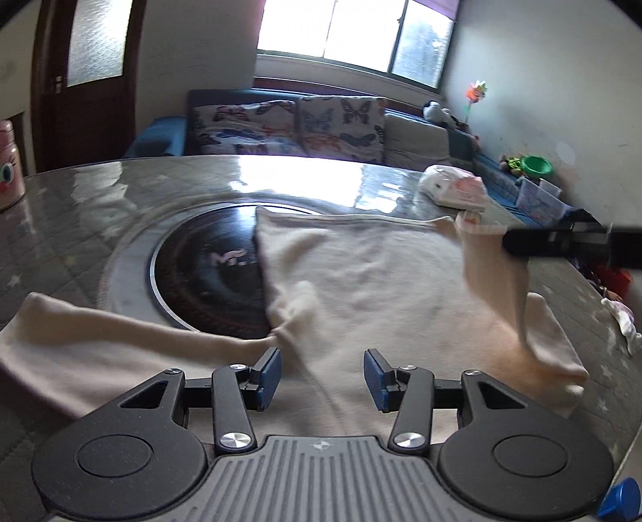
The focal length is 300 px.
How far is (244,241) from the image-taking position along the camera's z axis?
12.22 inches

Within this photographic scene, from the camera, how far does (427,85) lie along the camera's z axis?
8.501ft

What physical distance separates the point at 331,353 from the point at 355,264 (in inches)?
5.01

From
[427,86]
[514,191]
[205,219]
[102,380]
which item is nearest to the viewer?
[102,380]

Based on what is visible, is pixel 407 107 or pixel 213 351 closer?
pixel 213 351

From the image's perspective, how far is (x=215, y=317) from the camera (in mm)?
224

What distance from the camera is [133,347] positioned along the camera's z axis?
0.179m

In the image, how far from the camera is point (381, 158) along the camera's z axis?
193.5 cm

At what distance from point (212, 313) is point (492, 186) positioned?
2.517m

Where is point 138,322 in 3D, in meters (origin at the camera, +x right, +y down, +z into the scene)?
(-0.134, 0.029, 0.186)

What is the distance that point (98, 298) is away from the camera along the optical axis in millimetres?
203

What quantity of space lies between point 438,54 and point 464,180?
3151mm

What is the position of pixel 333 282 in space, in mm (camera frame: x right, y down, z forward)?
(10, -1, 279)

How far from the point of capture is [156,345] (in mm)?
184

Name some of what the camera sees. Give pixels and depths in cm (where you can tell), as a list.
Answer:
- sleeve [494,277]
- table [120,209]: 31.6 cm
- small white cloth [622,321]
- cream long-sleeved garment [361,281]: 28.7 cm
- pink container [8,169]
- round black hotplate [209,277]: 25.8 cm

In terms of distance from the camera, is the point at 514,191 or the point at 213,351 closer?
the point at 213,351

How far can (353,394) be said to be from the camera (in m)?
0.179

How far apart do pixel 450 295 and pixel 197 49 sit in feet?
6.573
